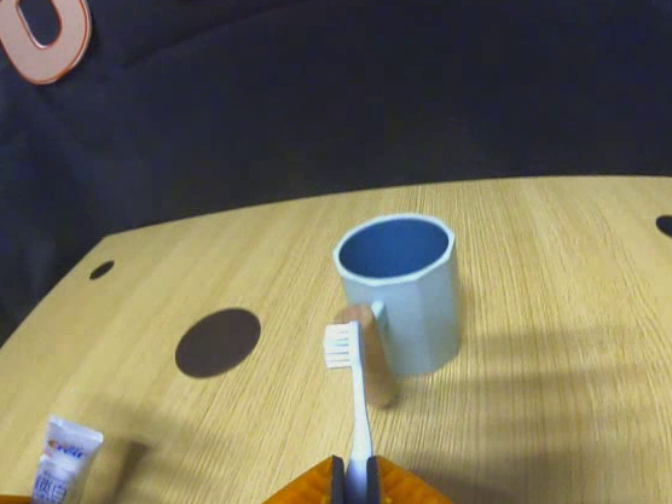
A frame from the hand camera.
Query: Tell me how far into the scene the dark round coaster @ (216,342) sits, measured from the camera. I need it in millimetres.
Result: Approx. 359 mm.
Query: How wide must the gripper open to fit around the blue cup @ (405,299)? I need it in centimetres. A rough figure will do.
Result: Approx. 7 cm.
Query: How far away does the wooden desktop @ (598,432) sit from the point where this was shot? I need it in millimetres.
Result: Approx. 195 mm.
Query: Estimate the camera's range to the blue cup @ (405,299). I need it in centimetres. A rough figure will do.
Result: Approx. 23 cm.
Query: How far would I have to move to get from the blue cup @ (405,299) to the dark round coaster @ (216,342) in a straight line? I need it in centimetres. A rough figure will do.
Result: Approx. 21 cm.
